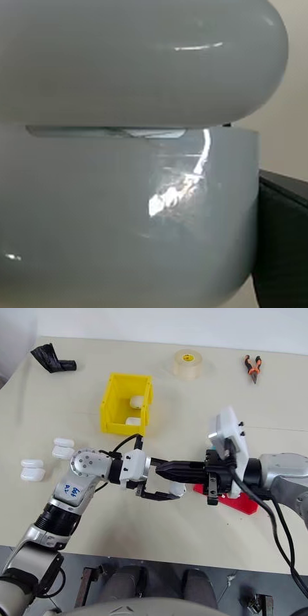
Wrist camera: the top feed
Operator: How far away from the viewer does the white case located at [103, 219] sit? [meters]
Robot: 0.083 m.
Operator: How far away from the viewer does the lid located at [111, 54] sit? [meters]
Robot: 0.079 m.
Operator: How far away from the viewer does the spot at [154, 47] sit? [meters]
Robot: 0.079 m.
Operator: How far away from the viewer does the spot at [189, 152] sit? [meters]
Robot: 0.087 m.
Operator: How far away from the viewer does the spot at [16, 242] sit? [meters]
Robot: 0.082 m.
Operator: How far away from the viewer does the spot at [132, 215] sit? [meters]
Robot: 0.084 m.
